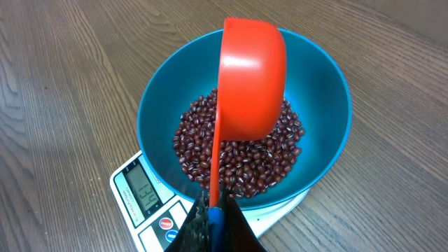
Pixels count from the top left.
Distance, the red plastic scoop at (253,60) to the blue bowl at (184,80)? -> Around 14.7 centimetres.
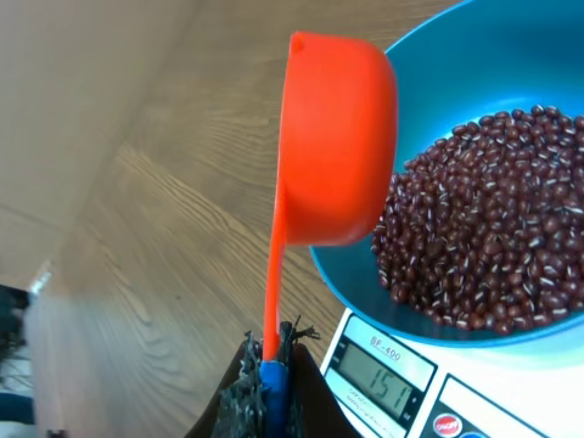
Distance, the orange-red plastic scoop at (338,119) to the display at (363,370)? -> Around 19.8 centimetres.
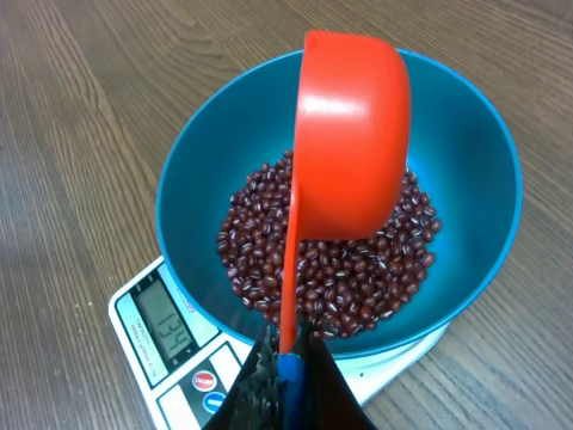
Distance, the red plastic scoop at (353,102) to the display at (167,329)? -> Around 20.6 centimetres.
